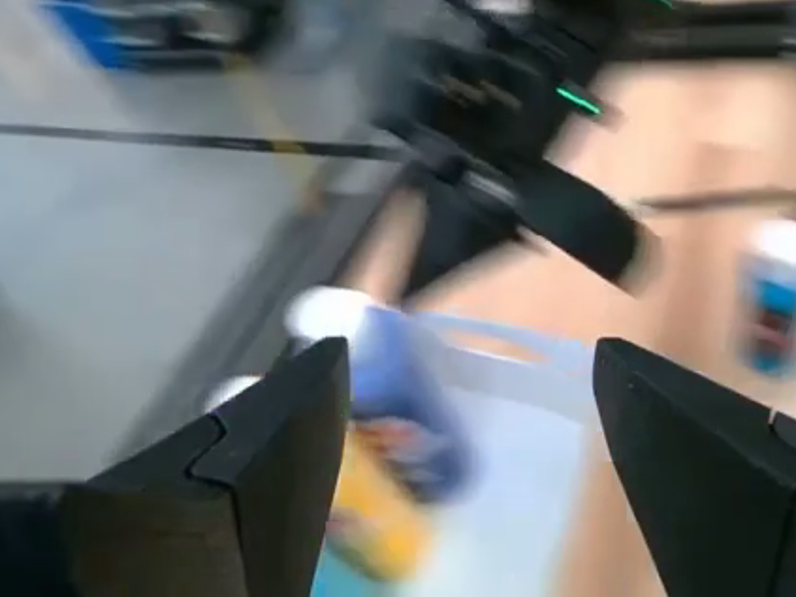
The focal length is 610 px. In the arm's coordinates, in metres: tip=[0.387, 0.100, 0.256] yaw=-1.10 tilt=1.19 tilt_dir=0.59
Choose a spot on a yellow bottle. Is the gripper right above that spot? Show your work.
Yellow bottle: pixel (375, 520)
Going straight down, the gripper lands: below the image
Offset right in the image ≈ -0.089 m
Offset up in the image ≈ 0.064 m
Image right, in the arm's axes = (cos(yaw), sin(yaw)) = (cos(-1.10), sin(-1.10)) = (0.454, -0.891)
Image up, in the arm's axes = (-sin(yaw), cos(yaw)) = (0.891, 0.454)
Move = offset right × image right + offset up × image up = -0.089 × (0.454, -0.891) + 0.064 × (0.891, 0.454) = (0.017, 0.108) m
Target = tip + move = (0.387, 0.100) + (0.017, 0.108) = (0.404, 0.208) m
Distance to move = √(0.017² + 0.108²) = 0.109 m
Lined up (within 0.02 m)? 0.109 ≥ 0.02, so no
